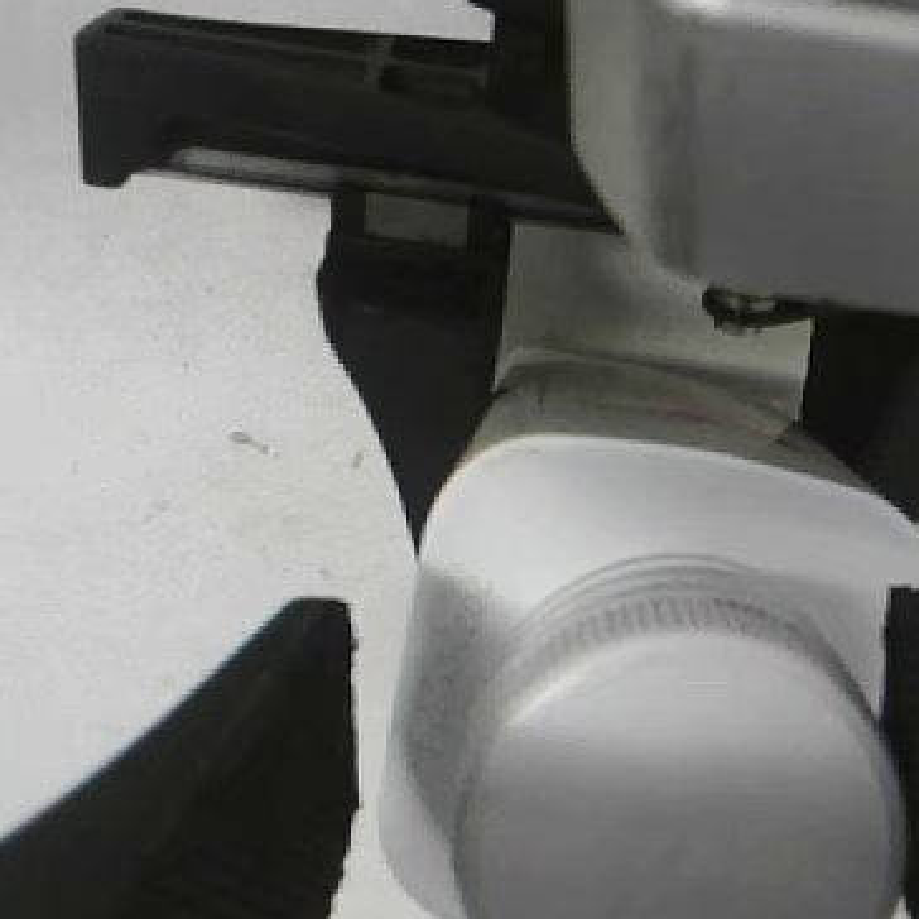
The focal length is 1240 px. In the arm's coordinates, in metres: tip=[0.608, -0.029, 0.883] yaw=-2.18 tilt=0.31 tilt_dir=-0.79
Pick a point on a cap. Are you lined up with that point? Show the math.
Cap: pixel (677, 841)
Going straight down, the gripper lands at: (620, 689)
Error right in the picture ≈ 0.003 m
Error up in the picture ≈ -0.004 m
Picture right, in the arm's axes = (cos(yaw), sin(yaw)) = (cos(-2.18), sin(-2.18)) = (-0.572, -0.820)
Picture up, in the arm's axes = (-sin(yaw), cos(yaw)) = (0.820, -0.572)
Move = error right × picture right + error up × picture up = 0.003 × (-0.572, -0.820) + (-0.004) × (0.820, -0.572) = (-0.005, 0.000) m
Goal = tip + move = (0.608, -0.029) + (-0.005, 0.000) = (0.603, -0.029) m
Distance to move = √((-0.005)² + 0.000²) = 0.005 m
Lined up (within 0.02 m)? 0.005 < 0.02, so yes
